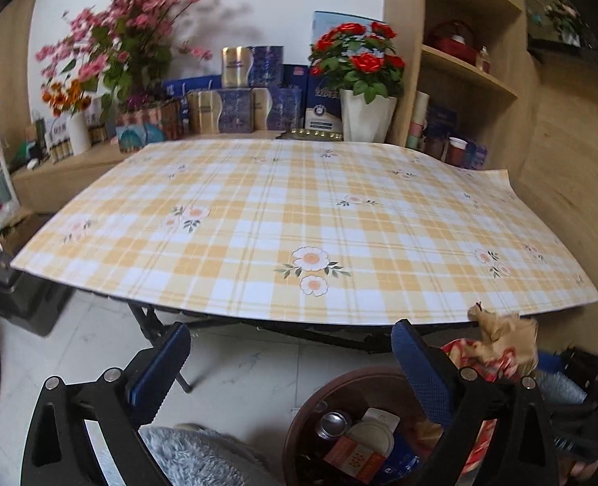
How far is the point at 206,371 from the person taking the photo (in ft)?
1.977

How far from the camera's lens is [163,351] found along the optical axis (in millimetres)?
77

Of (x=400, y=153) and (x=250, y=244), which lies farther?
(x=400, y=153)

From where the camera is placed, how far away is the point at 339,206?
0.365 metres

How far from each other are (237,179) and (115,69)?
883 mm

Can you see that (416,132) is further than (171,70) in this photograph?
No

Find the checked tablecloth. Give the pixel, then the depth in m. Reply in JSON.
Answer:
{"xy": [291, 207], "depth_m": 0.349}

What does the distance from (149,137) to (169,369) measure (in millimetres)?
815

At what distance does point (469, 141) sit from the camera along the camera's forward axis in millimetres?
742

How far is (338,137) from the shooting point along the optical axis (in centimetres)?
83.3

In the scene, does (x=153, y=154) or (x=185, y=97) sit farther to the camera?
(x=185, y=97)

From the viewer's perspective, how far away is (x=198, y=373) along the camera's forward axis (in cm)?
59.5

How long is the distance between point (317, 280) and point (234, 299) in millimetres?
82

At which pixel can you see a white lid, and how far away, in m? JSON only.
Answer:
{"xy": [372, 433], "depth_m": 0.328}

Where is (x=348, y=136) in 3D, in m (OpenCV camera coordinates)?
(0.154, -0.330, 0.712)

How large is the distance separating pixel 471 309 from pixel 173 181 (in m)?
0.487

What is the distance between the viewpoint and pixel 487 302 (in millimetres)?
231

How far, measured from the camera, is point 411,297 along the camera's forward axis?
23.2 centimetres

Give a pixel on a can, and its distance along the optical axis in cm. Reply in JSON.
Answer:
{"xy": [333, 423], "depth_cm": 34.6}

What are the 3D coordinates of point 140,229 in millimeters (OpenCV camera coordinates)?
(-210, -20, 285)

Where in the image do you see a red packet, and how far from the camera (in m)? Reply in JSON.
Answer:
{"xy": [355, 459], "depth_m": 0.289}
